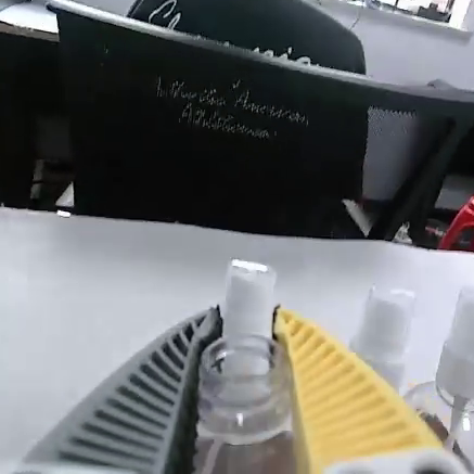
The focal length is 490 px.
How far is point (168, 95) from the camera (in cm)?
48.9
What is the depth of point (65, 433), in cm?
7.9
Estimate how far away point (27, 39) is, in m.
1.347
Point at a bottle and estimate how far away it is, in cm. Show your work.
Pixel: (381, 341)
Edges: (357, 333), (407, 341)
Apparent size = sqrt((407 - 357)^2 + (341 - 333)^2) = 51 px
Physical size ≈ 1.9 cm
Depth = focal length * physical size / apparent size = 490 * 1.9 / 51 = 18.3 cm
